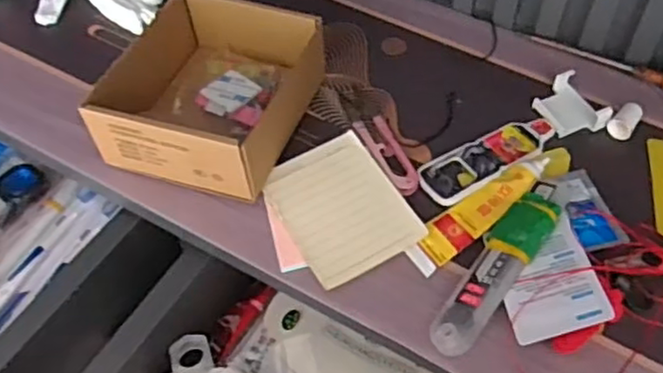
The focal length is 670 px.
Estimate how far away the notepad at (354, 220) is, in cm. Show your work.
Endpoints: (301, 153), (376, 266)
Real size ~ 8.8 cm
Size in pixels = sqrt((376 - 301)**2 + (266 - 153)**2) = 136 px
Distance from the camera = focal length * real size / size in pixels = 670 * 8.8 / 136 = 43.4 cm
